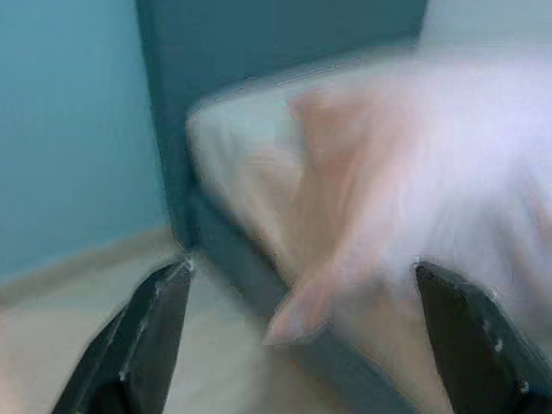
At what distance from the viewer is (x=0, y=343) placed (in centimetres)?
84.3

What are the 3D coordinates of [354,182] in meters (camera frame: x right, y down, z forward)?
(0.073, -0.023, 0.355)

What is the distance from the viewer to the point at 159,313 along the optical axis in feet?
0.275

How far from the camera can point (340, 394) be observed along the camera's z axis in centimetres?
71.7

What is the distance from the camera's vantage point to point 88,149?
0.844 metres

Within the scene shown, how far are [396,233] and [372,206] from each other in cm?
3.7

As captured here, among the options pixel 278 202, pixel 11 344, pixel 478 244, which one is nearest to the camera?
pixel 478 244

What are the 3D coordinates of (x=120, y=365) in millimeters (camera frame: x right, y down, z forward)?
(-27, 28, 67)

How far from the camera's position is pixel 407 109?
35.0 cm

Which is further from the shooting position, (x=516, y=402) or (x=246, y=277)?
(x=246, y=277)

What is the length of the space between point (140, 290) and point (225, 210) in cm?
77.0

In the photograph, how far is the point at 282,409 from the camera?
0.755 m

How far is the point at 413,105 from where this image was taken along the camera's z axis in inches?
13.91

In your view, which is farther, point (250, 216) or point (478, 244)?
point (250, 216)

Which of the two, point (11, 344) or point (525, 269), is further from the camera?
point (11, 344)

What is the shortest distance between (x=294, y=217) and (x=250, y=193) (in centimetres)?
15.1

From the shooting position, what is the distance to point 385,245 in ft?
0.884

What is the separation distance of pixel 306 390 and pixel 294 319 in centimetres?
50.4

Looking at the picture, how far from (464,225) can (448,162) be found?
0.049 meters

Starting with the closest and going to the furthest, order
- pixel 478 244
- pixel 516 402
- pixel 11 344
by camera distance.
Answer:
pixel 516 402 → pixel 478 244 → pixel 11 344

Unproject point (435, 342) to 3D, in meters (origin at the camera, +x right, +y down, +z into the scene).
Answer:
(0.042, 0.036, 0.099)

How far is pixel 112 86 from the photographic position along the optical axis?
32.22 inches

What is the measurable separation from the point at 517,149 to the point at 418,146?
0.223 feet
